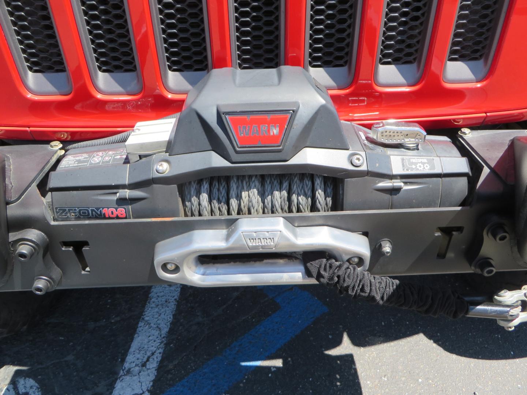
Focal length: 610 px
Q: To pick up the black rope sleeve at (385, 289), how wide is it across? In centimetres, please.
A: About 3.8 centimetres.
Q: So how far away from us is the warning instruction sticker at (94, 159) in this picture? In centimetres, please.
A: Around 91.4 centimetres.
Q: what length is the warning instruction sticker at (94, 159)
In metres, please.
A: It comes to about 0.105 metres.
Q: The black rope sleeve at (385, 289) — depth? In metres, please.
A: About 0.876 metres.
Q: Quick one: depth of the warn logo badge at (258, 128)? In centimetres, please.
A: The camera is 82.8 centimetres from the warn logo badge at (258, 128).
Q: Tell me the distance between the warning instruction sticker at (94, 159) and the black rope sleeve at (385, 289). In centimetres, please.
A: Close to 47.2 centimetres.
